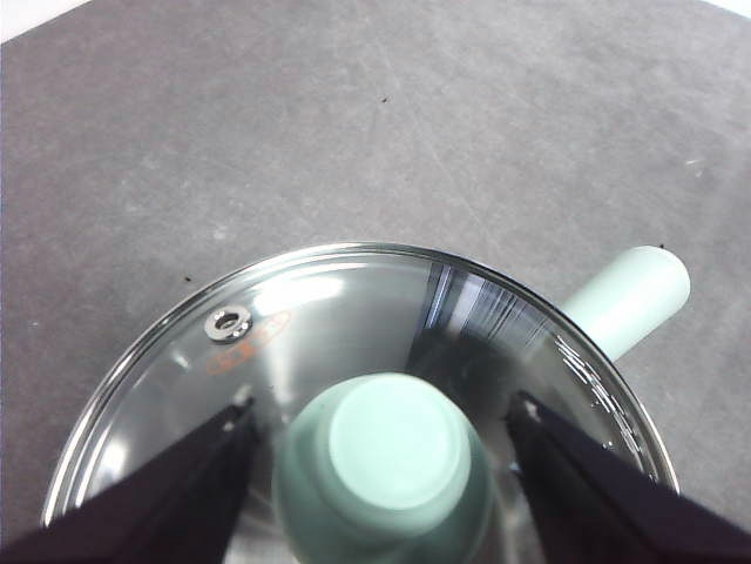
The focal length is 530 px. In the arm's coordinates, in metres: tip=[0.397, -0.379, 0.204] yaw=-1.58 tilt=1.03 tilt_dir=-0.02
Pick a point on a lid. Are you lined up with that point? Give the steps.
Lid: pixel (300, 322)
Where the gripper would land, going straight down: (388, 410)
Error right in the picture: about -0.026 m
Error up in the picture: about 0.042 m
Picture right, in the arm's axes = (cos(yaw), sin(yaw)) = (cos(-1.58), sin(-1.58)) = (-0.009, -1.000)
Picture up, in the arm's axes = (-sin(yaw), cos(yaw)) = (1.000, -0.009)
Move = error right * picture right + error up * picture up = -0.026 * (-0.009, -1.000) + 0.042 * (1.000, -0.009) = (0.042, 0.026) m
New position = tip + move = (0.397, -0.379) + (0.042, 0.026) = (0.439, -0.353) m
Distance to move = sqrt(0.042^2 + 0.026^2) = 0.049 m
Lined up (within 0.02 m)? 0.049 >= 0.02, so no
